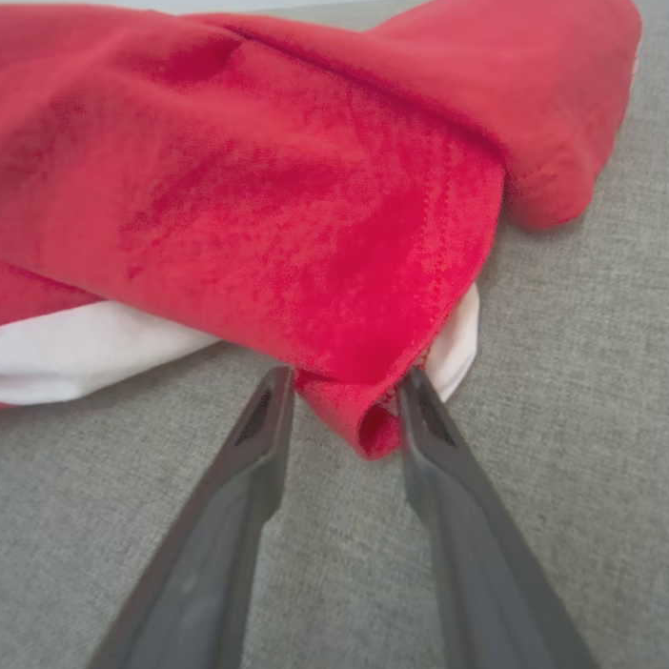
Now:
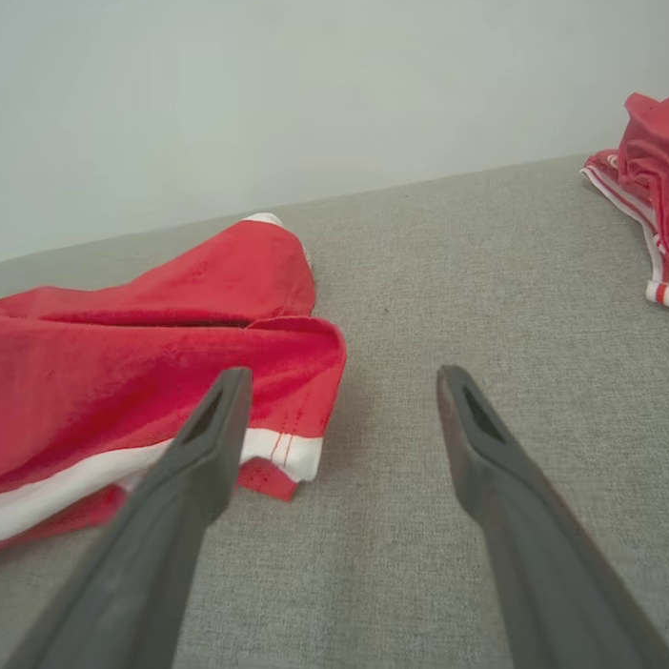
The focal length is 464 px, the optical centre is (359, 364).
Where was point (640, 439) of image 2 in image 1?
out of view
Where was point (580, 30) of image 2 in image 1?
out of view
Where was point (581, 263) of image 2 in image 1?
out of view
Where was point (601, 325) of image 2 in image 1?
out of view
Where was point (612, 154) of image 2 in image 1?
out of view
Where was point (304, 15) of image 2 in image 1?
out of view
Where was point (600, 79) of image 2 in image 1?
out of view
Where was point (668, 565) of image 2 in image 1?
out of view
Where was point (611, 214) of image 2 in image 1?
out of view
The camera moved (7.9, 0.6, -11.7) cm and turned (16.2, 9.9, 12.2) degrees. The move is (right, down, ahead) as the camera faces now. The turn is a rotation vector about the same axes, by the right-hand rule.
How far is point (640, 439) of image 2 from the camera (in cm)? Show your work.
Match in image 1: out of view, so can't triangulate
Estimated depth ≈ 16.6 cm
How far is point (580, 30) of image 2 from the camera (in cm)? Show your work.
Match in image 1: out of view, so can't triangulate
Estimated depth ≈ 44.8 cm
